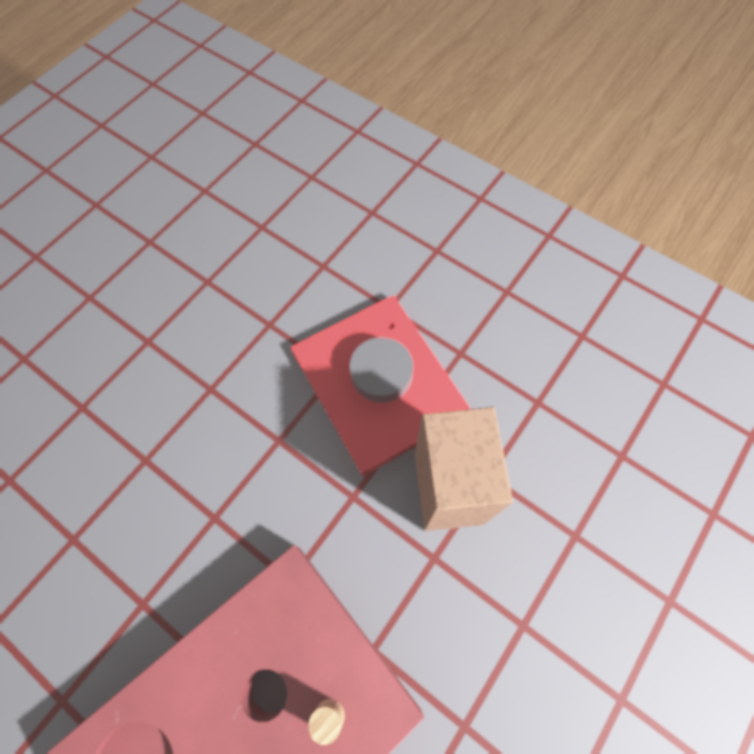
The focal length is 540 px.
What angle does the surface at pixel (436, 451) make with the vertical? approx. 89°
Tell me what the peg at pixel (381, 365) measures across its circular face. approx. 1.5 inches
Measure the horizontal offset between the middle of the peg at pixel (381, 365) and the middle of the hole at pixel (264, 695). approx. 7.2 inches
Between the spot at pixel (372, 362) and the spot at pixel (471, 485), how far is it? approx. 4.5 inches
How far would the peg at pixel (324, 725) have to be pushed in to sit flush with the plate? approx. 0.8 inches
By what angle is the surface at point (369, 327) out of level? approx. 0°
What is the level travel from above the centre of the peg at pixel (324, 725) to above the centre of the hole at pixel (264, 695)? approx. 1.3 inches
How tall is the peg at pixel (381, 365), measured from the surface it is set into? approx. 0.5 inches
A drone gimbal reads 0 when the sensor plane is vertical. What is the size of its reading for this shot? approx. 67°
